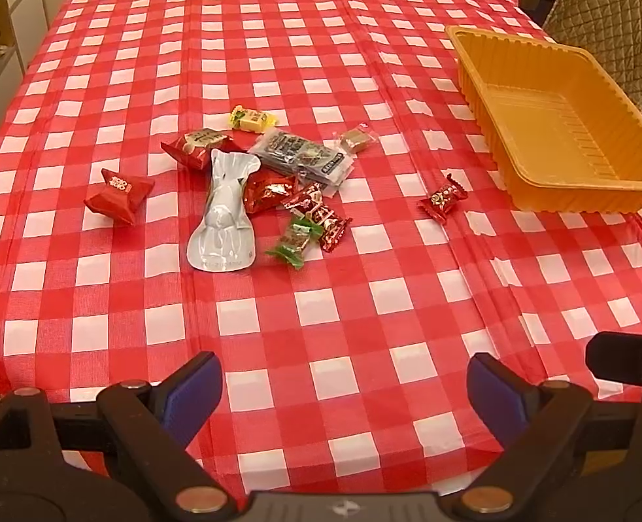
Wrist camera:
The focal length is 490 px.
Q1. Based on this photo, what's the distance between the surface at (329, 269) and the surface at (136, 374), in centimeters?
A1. 16.2 cm

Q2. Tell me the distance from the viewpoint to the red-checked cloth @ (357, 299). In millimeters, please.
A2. 357 mm

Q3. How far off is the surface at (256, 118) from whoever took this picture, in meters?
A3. 0.458 m

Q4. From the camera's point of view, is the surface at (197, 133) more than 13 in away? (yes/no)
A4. Yes

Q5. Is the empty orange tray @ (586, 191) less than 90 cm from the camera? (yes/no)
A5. Yes

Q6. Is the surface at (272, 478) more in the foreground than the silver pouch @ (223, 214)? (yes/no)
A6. Yes

